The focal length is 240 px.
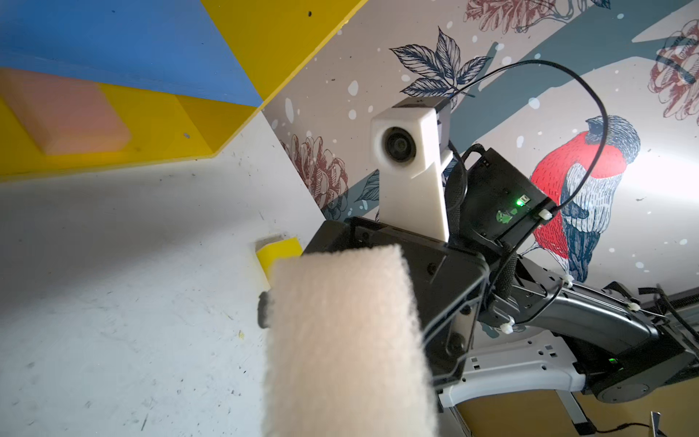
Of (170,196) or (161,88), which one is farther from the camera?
(170,196)

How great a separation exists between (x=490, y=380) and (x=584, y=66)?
583 mm

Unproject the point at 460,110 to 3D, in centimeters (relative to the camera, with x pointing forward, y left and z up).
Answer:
(58.0, -26.5, 22.6)

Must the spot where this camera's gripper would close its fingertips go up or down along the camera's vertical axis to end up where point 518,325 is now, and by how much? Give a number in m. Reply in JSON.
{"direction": "down", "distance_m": 0.055}

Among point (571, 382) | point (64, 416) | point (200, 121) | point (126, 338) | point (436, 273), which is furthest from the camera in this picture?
point (200, 121)

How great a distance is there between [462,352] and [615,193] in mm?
645

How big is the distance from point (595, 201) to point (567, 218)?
5.8 centimetres

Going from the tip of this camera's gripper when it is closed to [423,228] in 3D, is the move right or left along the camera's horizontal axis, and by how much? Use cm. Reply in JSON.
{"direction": "right", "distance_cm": 4.9}

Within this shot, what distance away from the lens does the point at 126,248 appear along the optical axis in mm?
272

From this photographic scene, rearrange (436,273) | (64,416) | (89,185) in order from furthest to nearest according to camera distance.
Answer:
(89,185)
(64,416)
(436,273)

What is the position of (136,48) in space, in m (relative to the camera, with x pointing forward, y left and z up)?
(0.226, 0.195, 0.142)

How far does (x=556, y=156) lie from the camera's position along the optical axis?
537 millimetres

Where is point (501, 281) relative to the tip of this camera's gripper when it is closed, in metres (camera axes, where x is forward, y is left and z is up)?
(0.132, -0.142, -0.008)

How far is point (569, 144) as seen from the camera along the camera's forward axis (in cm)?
52.5

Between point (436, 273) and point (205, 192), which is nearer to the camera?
point (436, 273)

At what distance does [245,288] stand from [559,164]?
675 mm

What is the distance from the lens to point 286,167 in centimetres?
63.9

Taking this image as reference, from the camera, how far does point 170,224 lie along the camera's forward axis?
0.33 metres

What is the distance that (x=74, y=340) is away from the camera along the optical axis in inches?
8.28

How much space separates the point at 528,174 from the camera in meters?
0.56

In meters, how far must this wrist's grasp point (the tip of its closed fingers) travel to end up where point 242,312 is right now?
0.31

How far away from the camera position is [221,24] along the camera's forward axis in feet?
1.22

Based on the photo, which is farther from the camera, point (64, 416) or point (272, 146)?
point (272, 146)

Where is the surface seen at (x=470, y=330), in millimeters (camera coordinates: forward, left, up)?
(132, -66, -59)

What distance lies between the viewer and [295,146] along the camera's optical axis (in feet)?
2.44

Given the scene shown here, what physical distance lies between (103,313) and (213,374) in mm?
125

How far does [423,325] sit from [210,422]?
0.937 feet
